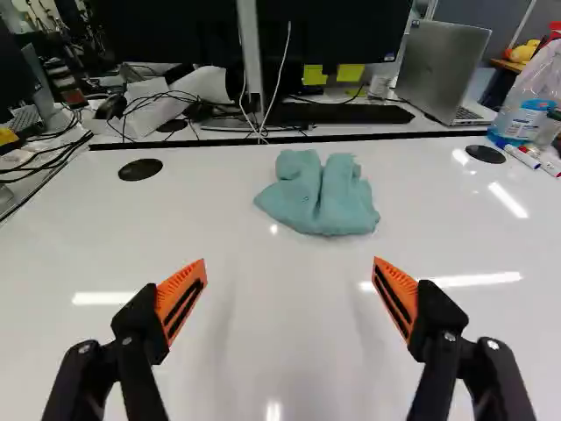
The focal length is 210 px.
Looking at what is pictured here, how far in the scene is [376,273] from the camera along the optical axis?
6.77 inches

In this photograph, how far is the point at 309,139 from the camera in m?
0.573

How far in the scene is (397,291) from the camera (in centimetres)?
13.8

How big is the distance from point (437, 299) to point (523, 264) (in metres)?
0.316

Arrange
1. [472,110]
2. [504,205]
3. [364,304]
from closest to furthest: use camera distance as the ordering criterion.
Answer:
[364,304]
[504,205]
[472,110]

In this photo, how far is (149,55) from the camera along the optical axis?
0.483m

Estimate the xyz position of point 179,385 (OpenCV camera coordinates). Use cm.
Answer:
(-10.4, 16.0, 19.7)

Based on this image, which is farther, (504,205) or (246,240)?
(504,205)

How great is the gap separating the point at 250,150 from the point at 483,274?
0.497 m

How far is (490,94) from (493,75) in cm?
16.8

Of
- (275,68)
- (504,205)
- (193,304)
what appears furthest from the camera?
(275,68)

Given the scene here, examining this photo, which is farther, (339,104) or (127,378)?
(339,104)

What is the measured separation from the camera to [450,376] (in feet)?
0.287

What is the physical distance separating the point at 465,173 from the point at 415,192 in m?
0.160

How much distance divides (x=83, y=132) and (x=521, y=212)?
1004 millimetres

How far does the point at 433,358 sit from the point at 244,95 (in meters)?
0.612

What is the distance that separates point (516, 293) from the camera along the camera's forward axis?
266 mm

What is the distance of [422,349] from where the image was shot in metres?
0.113

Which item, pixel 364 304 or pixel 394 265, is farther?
pixel 394 265

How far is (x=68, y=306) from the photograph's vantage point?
24.2 cm

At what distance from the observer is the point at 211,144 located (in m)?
0.551

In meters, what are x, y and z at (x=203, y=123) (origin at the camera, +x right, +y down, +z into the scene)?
(-0.240, -0.270, 0.594)

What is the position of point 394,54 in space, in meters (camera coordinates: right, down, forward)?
(0.292, -0.452, 0.570)
